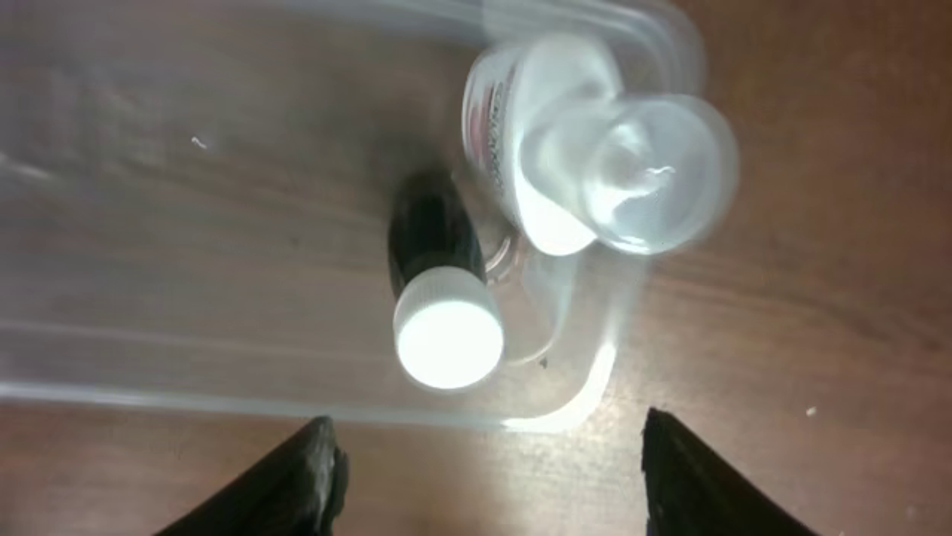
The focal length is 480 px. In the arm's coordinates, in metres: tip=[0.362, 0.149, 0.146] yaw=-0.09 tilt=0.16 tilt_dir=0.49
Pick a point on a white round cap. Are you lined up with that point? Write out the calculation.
White round cap: at (448, 325)
Going straight down, the gripper lands at: (451, 340)
Offset right in the picture ≈ -0.001 m
Offset up in the picture ≈ 0.005 m
Picture right, in the arm's axes = (cos(yaw), sin(yaw)) = (cos(-0.09), sin(-0.09)) = (0.996, -0.090)
Picture up, in the arm's axes = (-sin(yaw), cos(yaw)) = (0.090, 0.996)
Move = offset right × picture right + offset up × picture up = -0.001 × (0.996, -0.090) + 0.005 × (0.090, 0.996) = (-0.001, 0.005) m
Goal = tip + move = (0.362, 0.149) + (-0.001, 0.005) = (0.361, 0.154) m
Length of the move = √((-0.001)² + 0.005²) = 0.005 m
Lined up (within 0.02 m)? 0.005 < 0.02, so yes
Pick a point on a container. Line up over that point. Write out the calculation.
Container: at (219, 131)
Going straight down, the gripper lands at: (451, 340)
Offset right in the picture ≈ -0.094 m
Offset up in the picture ≈ 0.049 m
Picture right, in the arm's axes = (cos(yaw), sin(yaw)) = (cos(-0.09), sin(-0.09)) = (0.996, -0.090)
Picture up, in the arm's axes = (-sin(yaw), cos(yaw)) = (0.090, 0.996)
Move = offset right × picture right + offset up × picture up = -0.094 × (0.996, -0.090) + 0.049 × (0.090, 0.996) = (-0.089, 0.057) m
Goal = tip + move = (0.362, 0.149) + (-0.089, 0.057) = (0.273, 0.206) m
Length of the move = √((-0.089)² + 0.057²) = 0.106 m
Lined up to begin with (within 0.02 m)? 0.106 ≥ 0.02, so no
